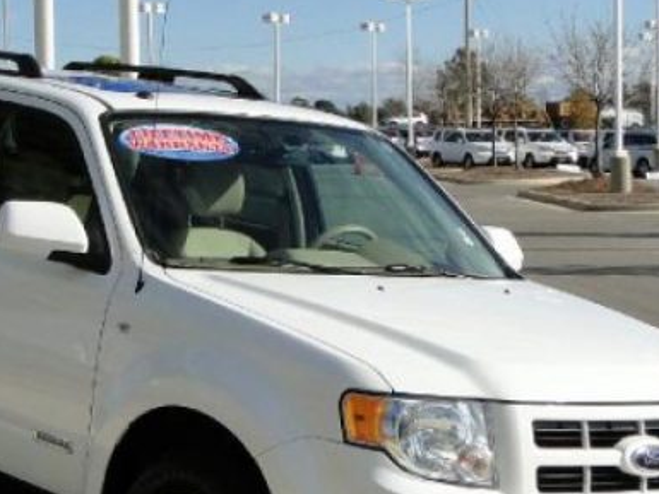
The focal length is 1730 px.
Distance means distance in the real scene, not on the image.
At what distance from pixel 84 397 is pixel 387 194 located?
1637mm

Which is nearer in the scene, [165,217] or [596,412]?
[596,412]

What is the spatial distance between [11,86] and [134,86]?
0.52 meters

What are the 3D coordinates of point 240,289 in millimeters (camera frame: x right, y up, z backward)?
(-274, -131, -5310)

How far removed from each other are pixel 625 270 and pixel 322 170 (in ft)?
50.8

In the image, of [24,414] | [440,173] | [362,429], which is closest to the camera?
[362,429]

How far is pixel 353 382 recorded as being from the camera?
15.3 ft

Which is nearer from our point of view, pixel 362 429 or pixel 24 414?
pixel 362 429

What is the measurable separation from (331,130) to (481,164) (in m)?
64.5

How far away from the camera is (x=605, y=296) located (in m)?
18.1

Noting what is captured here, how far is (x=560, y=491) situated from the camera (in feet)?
15.6

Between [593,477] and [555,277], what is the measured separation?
51.8 ft

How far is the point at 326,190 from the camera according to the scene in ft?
20.8

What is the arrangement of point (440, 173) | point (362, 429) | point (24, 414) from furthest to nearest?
point (440, 173) > point (24, 414) > point (362, 429)

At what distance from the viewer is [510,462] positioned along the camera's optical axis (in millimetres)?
4705

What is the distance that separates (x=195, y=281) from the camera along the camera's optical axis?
17.6 feet

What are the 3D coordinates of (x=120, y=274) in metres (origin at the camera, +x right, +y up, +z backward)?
(-0.66, -0.09, -5.46)

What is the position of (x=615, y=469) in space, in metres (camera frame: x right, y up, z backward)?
(0.78, -0.61, -4.84)

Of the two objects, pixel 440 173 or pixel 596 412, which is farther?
pixel 440 173

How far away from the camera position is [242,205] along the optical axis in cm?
599

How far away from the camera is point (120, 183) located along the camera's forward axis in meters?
5.77

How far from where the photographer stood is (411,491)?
15.1 ft

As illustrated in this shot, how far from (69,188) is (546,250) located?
1933 cm
